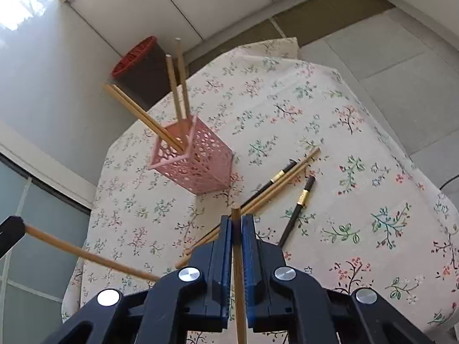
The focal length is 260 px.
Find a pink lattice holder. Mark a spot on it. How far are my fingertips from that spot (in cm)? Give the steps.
Where the fingertips would meet: pixel (239, 232), depth: about 12.9 cm
Pink lattice holder: pixel (202, 170), depth: about 35.3 cm
Ahead = object depth - fingertip depth = 35.3 - 12.9 = 22.4 cm
Right of the fingertips: about -4.8 cm
Down from the fingertips: about -2.4 cm
Straight-line distance = sqrt(ahead^2 + right^2 + down^2) = sqrt(22.4^2 + (-4.8)^2 + (-2.4)^2) = 23.0 cm
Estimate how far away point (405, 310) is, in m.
0.186
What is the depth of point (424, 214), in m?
0.225
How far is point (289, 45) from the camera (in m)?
0.610
